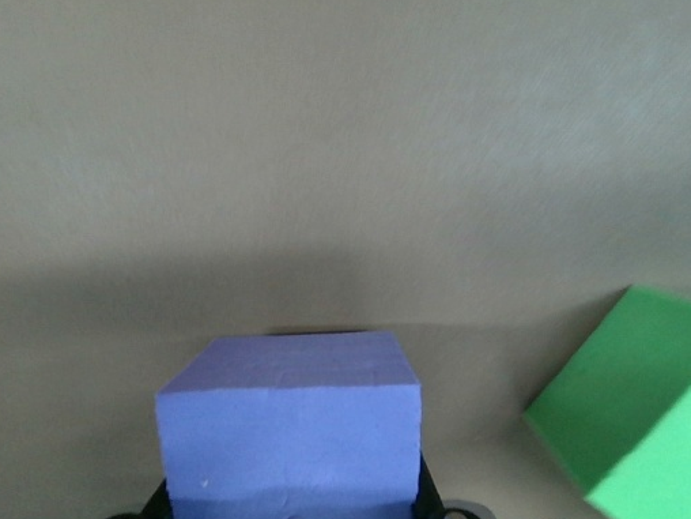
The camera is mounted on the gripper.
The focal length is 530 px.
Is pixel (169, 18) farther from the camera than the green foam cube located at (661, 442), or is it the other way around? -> pixel (169, 18)
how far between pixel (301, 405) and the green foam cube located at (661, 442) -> 9.4 cm
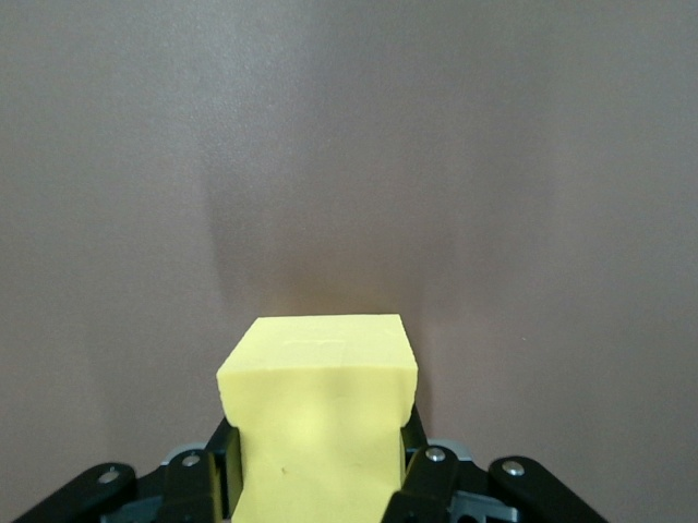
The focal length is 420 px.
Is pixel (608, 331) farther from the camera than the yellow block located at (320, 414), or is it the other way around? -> pixel (608, 331)
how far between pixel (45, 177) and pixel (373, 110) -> 14.1 cm
